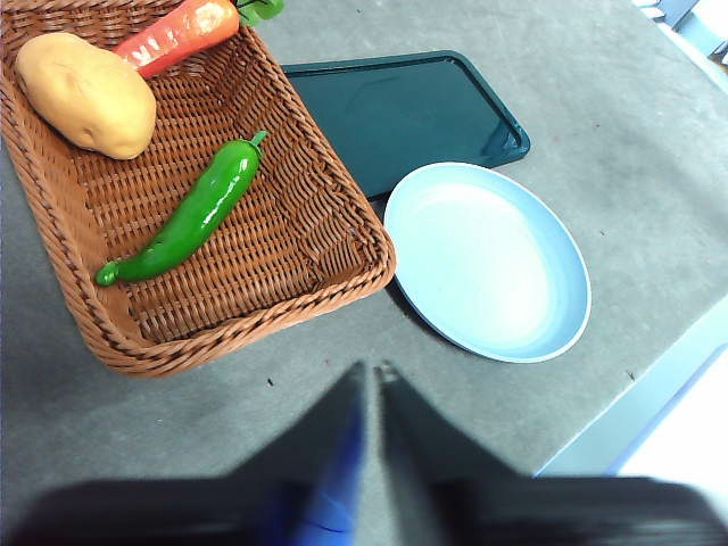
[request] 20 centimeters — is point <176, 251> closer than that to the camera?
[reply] no
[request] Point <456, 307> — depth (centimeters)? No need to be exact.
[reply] 42 centimeters
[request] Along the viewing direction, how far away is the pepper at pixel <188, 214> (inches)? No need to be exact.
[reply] 14 inches
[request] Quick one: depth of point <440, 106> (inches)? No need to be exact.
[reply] 22 inches
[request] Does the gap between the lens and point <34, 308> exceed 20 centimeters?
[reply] yes
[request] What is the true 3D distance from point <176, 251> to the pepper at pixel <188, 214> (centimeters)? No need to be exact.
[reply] 3 centimeters
